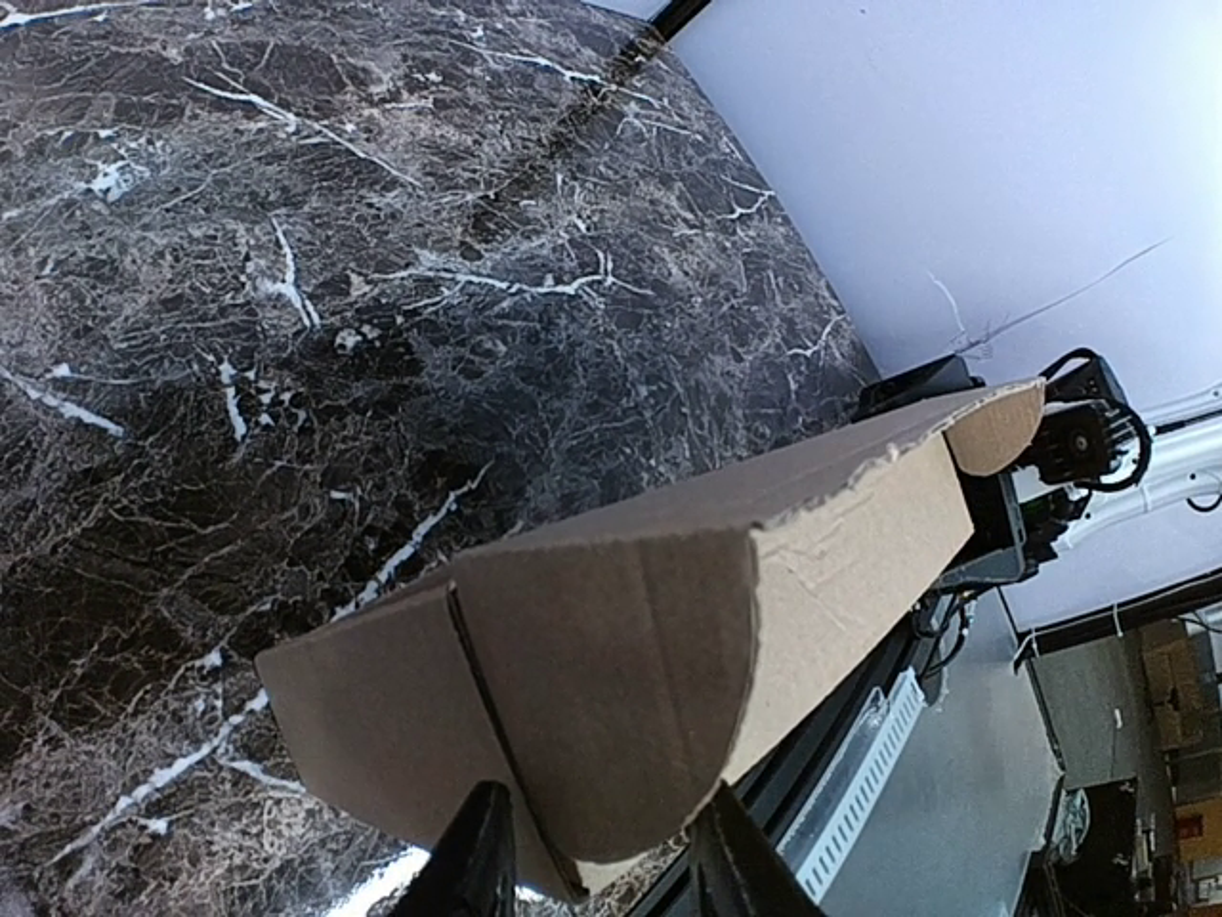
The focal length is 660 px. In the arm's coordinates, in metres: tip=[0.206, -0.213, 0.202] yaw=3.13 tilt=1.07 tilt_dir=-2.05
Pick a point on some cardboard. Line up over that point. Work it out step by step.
Cardboard: at (608, 660)
Going straight down, the gripper lands at: (610, 809)
Gap right in the image ≈ -0.012 m
Gap up in the image ≈ 0.021 m
Image right, in the arm's axes = (cos(yaw), sin(yaw)) = (cos(3.13), sin(3.13)) = (-1.000, 0.012)
Image up, in the arm's axes = (-sin(yaw), cos(yaw)) = (-0.012, -1.000)
Move = gap right × image right + gap up × image up = -0.012 × (-1.000, 0.012) + 0.021 × (-0.012, -1.000) = (0.012, -0.021) m
New position = tip + move = (0.206, -0.213) + (0.012, -0.021) = (0.218, -0.234) m
Length of the move = √(0.012² + (-0.021)²) = 0.024 m
Lined up before the move (within 0.02 m)? 0.024 ≥ 0.02, so no
